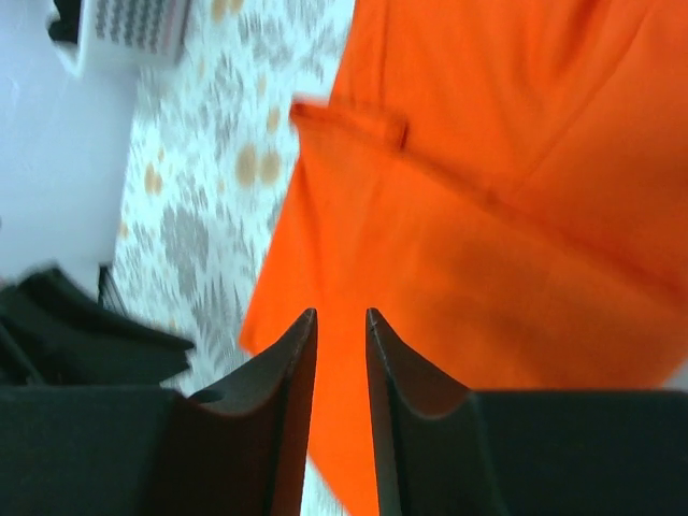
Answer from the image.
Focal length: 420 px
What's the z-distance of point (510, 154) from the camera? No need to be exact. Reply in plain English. That's 18 cm.
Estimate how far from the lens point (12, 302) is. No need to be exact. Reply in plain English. Depth: 25 cm.
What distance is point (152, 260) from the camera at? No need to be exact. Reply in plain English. Approximately 58 cm.
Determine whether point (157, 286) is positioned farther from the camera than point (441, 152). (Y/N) Y
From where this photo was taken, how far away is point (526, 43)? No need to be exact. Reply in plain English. Approximately 18 cm.
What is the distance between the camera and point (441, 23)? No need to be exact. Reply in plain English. Roughly 21 cm from the viewpoint.
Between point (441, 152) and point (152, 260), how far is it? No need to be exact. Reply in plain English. Approximately 49 cm.
